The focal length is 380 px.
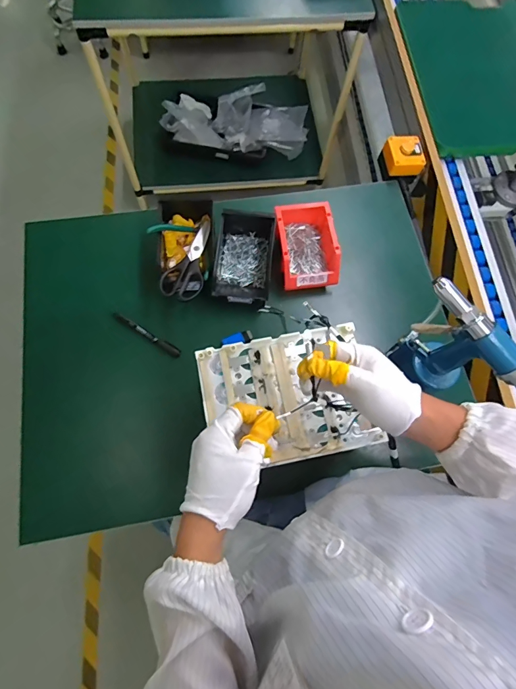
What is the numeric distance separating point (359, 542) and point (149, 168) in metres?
1.729

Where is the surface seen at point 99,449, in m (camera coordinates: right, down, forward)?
(-0.295, 0.196, 0.709)

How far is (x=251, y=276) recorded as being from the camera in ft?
2.519

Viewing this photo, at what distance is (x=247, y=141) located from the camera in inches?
70.64

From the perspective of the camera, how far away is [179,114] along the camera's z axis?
161.1 cm

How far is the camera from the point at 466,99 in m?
1.144

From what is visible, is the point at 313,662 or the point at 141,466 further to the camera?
the point at 141,466

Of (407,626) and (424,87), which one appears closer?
(407,626)

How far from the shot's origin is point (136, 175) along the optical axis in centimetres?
161.7

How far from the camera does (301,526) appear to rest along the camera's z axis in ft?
1.331

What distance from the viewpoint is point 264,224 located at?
79.4cm

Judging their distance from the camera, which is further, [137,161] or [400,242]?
[137,161]

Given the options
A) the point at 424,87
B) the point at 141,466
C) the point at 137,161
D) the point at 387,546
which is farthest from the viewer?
the point at 137,161

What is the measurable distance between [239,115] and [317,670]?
192.6 cm

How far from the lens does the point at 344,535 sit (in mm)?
351

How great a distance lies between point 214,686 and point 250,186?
71.66 inches

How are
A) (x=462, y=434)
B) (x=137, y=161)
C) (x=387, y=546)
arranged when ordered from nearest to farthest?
(x=387, y=546), (x=462, y=434), (x=137, y=161)

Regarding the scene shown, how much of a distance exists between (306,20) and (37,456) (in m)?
1.392

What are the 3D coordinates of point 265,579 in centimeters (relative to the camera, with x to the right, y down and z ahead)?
(0.8, 24.1, 39.1)

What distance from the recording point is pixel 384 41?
1109mm

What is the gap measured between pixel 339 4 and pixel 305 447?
138.1 centimetres

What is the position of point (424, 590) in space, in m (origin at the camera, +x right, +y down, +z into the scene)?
(0.118, 0.174, 0.270)

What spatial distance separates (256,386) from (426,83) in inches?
49.05
